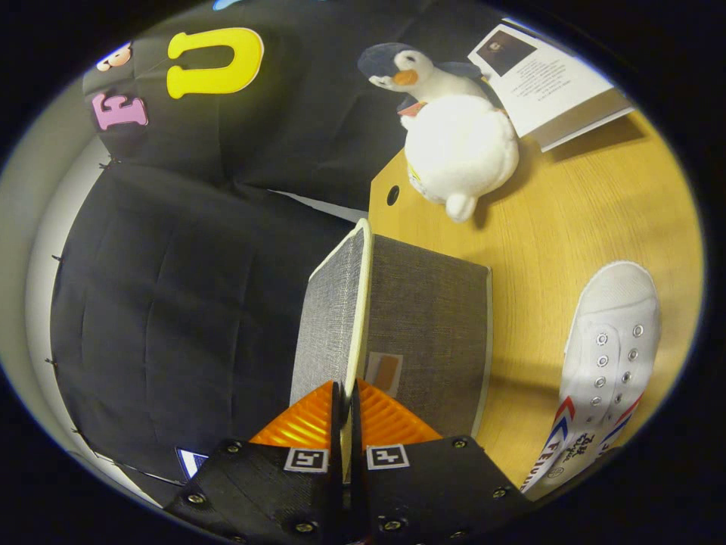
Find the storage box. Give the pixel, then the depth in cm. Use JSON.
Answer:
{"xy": [430, 334], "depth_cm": 19.5}

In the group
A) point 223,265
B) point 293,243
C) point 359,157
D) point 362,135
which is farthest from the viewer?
point 293,243

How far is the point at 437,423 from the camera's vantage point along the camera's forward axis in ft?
0.58

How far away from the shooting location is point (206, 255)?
0.85 meters

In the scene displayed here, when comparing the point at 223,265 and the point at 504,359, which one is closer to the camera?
the point at 504,359

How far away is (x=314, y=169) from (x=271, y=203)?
29.6cm

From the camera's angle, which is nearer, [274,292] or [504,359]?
[504,359]

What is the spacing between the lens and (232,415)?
72.3 cm

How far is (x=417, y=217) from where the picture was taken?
0.47 meters

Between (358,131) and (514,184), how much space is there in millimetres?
504

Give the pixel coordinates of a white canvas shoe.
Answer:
[609, 356]

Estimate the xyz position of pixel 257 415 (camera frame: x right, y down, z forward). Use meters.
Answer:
(-0.407, 0.652, 0.762)

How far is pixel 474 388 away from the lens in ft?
0.70

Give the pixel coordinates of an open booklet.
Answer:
(547, 76)

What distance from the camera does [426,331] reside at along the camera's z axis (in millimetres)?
193

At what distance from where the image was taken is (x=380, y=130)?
1.860ft

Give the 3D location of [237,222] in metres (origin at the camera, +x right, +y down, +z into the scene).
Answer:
(-0.515, -0.245, 0.915)

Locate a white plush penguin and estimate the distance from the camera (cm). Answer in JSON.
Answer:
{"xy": [457, 144], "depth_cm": 22.2}

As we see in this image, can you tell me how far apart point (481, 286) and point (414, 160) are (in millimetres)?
194

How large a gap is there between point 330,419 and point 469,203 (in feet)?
0.93

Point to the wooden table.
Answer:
(554, 227)

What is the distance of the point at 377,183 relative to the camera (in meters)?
0.72
